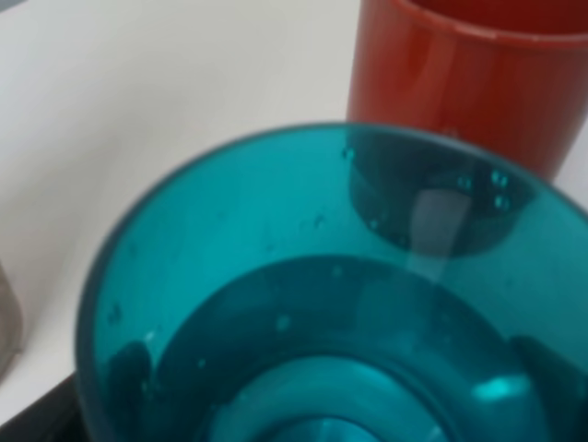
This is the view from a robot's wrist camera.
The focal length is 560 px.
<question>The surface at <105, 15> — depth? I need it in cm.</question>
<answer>31.1cm.</answer>
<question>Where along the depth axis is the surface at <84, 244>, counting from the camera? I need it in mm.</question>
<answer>195mm.</answer>
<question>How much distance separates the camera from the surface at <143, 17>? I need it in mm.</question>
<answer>313mm.</answer>
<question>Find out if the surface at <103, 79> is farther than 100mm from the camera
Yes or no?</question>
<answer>Yes.</answer>
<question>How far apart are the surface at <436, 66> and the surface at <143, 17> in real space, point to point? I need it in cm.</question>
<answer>21.6cm.</answer>
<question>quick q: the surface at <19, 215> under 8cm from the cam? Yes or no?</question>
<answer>No.</answer>
